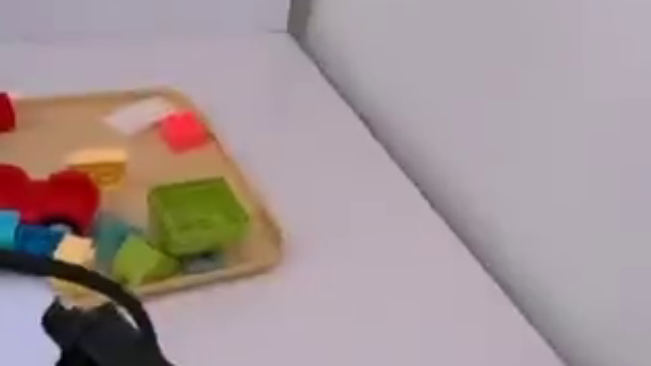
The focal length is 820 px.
The camera sees the green block at pixel 196,217 at a depth of 63.4 cm.
The real-world distance between the green block at pixel 196,217 and the yellow block at pixel 102,165 is approximately 10.5 cm.
The breadth of the green block at pixel 196,217 is about 7.1 cm.
The estimated depth of the yellow block at pixel 102,165 from the camera is 67.4 cm.
